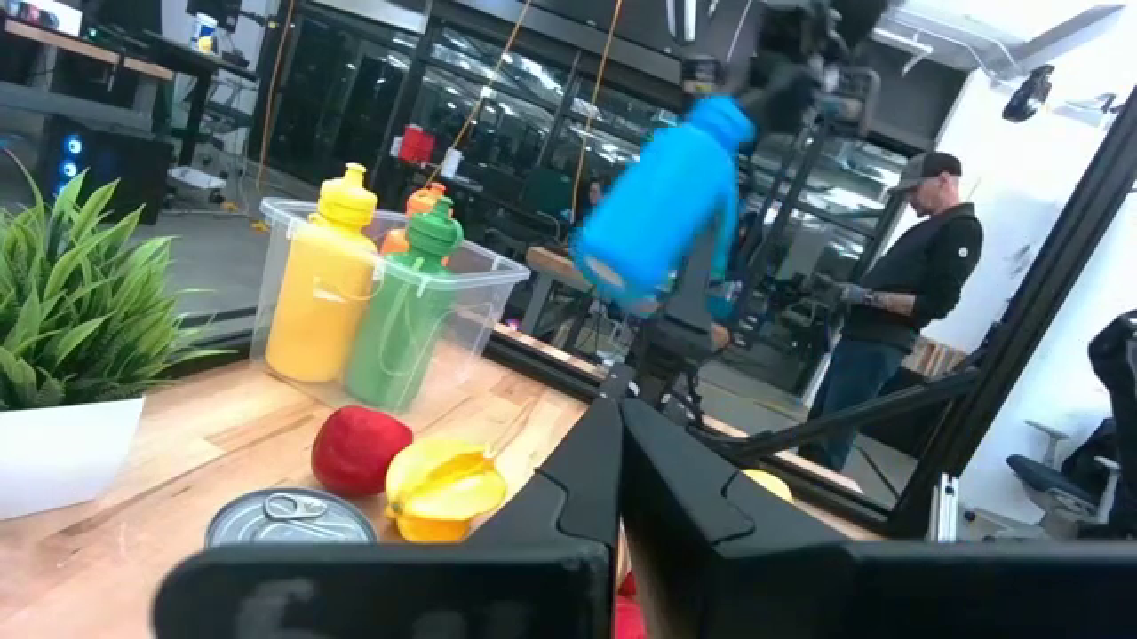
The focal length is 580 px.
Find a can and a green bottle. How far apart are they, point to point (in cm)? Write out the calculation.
Can: at (278, 515), depth ≈ 32.0 cm
Green bottle: at (404, 320), depth ≈ 48.7 cm
Offset across the image ≈ 11.3 cm
Depth offset = 48.7 − 32.0 = 16.7 cm
Straight-line distance = √(offset across the image² + depth offset²) = √(11.3² + 16.7²) = 20.2 cm
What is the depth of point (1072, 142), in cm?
399.7
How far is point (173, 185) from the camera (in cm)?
371.8
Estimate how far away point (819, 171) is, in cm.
450.4
